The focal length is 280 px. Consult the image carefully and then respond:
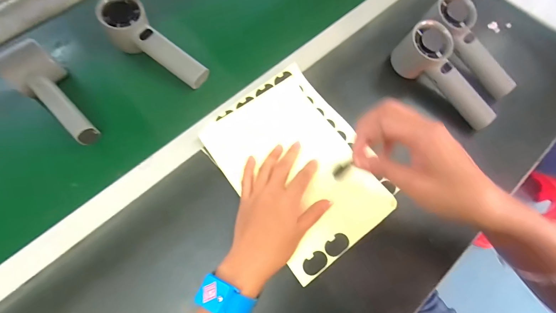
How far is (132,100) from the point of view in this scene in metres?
0.385

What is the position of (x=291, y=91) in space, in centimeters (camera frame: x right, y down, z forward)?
(1.8, -8.9, 38.8)

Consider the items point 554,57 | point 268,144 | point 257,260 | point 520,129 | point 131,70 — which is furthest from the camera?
point 520,129

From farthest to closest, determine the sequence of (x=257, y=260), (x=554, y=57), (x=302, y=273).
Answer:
1. (x=554, y=57)
2. (x=302, y=273)
3. (x=257, y=260)

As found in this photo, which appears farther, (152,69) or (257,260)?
(152,69)

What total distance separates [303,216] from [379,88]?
0.245m

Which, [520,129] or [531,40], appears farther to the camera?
[520,129]

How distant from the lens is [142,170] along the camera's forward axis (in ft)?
1.143

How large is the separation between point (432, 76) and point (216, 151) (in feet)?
0.993

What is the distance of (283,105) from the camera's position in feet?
1.248

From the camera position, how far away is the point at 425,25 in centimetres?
35.9

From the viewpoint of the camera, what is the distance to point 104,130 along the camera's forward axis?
0.362 m

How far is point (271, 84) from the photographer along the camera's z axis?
1.258ft

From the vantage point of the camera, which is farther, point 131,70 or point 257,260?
point 131,70

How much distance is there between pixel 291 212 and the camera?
297 mm

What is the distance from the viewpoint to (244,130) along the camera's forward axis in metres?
0.362

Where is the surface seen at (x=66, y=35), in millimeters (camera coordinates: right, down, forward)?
(-320, -183, 430)

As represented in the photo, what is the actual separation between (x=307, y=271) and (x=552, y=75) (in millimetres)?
509

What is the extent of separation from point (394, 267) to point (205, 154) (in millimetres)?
287

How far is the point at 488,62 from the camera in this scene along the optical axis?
1.281ft

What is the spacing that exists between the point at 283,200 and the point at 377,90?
0.246 m

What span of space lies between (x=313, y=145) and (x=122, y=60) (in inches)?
11.92

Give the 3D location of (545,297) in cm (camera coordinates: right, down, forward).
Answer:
(27.5, 14.5, 29.3)
